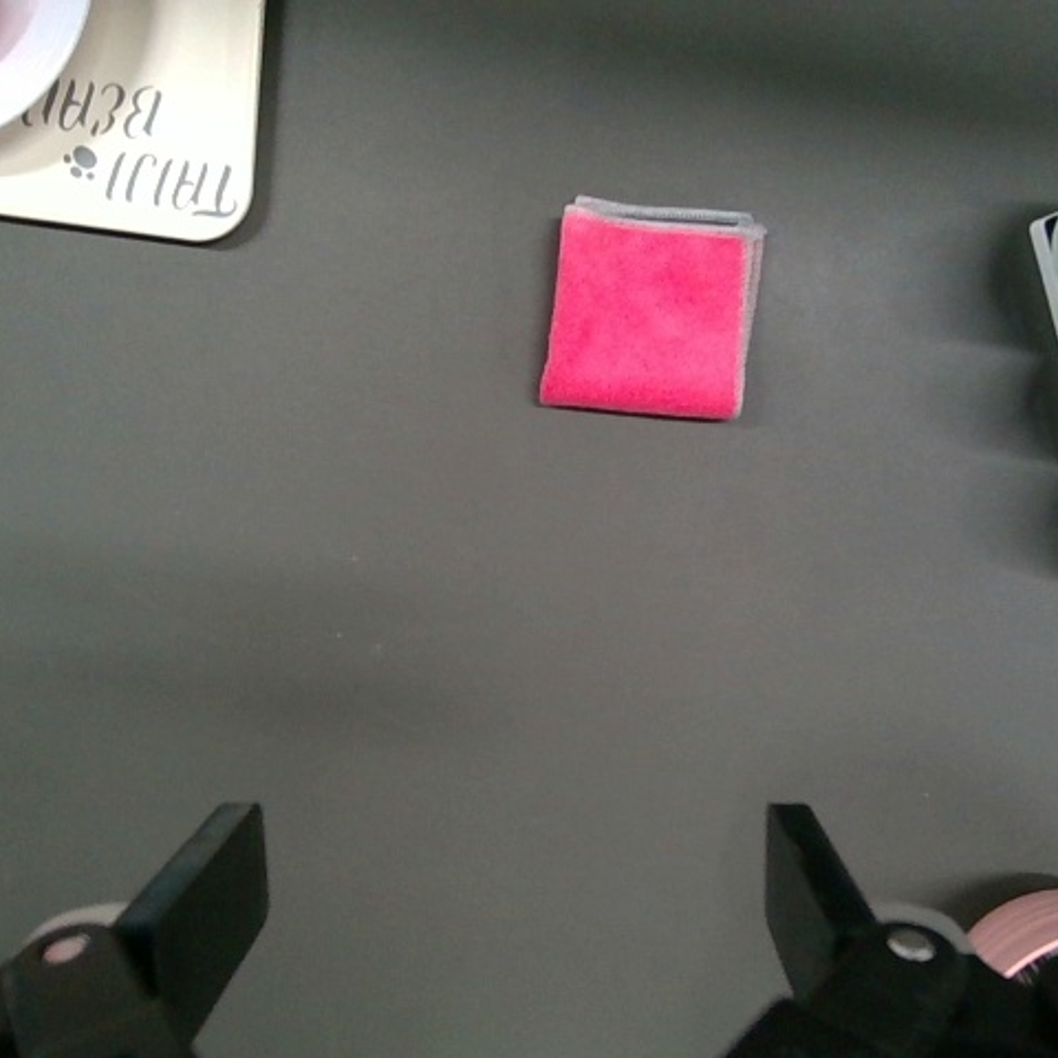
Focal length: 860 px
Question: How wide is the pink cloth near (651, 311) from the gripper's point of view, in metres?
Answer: 0.119

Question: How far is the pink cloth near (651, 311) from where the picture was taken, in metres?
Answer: 0.501

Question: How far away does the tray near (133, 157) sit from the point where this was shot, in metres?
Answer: 0.507

